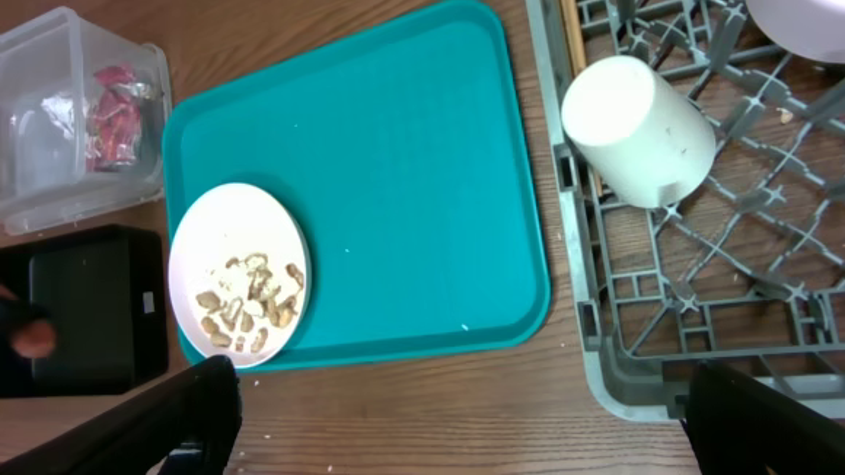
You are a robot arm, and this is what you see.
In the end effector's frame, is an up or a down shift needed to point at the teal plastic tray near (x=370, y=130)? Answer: down
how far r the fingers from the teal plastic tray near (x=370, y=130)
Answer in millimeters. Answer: 384
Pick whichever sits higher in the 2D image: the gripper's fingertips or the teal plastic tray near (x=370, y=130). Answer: the teal plastic tray near (x=370, y=130)
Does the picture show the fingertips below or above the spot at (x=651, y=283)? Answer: below
